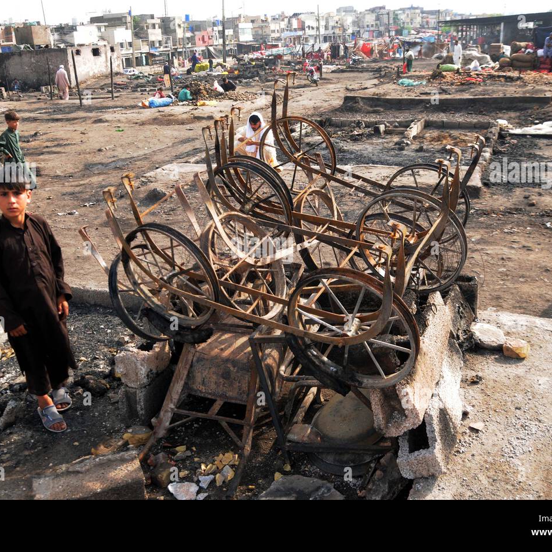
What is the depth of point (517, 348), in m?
3.939
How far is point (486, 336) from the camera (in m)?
4.090
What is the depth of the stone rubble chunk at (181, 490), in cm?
308.4
